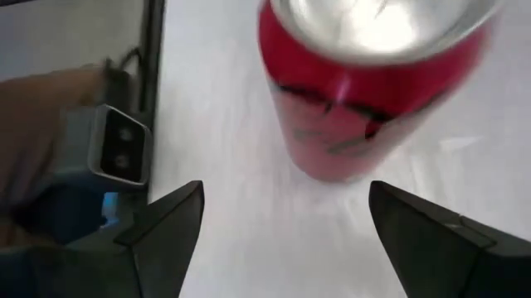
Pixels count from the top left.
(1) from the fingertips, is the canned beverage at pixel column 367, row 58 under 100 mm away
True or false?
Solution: true
